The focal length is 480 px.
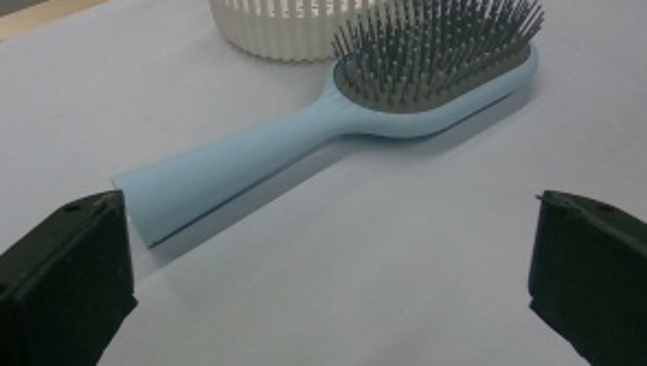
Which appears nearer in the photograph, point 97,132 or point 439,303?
point 439,303

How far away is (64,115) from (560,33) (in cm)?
29.9

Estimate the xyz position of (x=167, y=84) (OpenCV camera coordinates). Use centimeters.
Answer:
(-9.1, -5.8, 27.2)

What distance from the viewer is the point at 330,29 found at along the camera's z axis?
0.850 feet

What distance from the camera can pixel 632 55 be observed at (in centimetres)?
28.3

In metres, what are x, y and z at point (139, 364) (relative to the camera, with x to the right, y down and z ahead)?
(-0.063, 0.062, 0.158)

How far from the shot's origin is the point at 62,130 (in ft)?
0.81

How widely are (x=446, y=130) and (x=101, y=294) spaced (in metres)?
0.19

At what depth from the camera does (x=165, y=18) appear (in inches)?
13.02

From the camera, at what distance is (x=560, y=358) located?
0.522 feet

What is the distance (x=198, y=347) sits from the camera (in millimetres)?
162

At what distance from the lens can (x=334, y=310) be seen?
0.564 ft

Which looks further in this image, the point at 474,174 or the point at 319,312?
the point at 474,174

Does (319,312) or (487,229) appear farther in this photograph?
(487,229)

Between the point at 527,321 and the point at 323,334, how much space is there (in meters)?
0.07

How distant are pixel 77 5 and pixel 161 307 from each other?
1.129 feet

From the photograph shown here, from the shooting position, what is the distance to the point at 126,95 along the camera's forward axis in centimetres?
26.7
